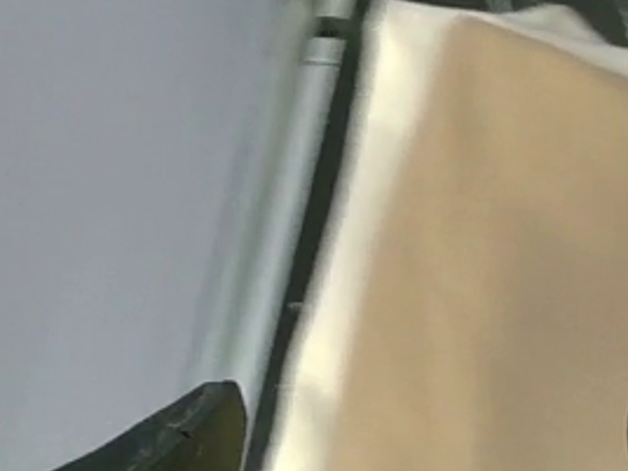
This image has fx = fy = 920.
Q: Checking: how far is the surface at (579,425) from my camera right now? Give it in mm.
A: 236 millimeters from the camera.
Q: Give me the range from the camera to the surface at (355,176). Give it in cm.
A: It's 28.3 centimeters away.
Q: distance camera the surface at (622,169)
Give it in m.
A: The depth is 0.243 meters.
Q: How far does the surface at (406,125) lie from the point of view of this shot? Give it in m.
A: 0.278 meters or so.
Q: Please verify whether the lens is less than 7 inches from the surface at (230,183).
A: No.
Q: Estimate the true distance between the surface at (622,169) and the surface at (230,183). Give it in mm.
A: They're about 168 millimeters apart.
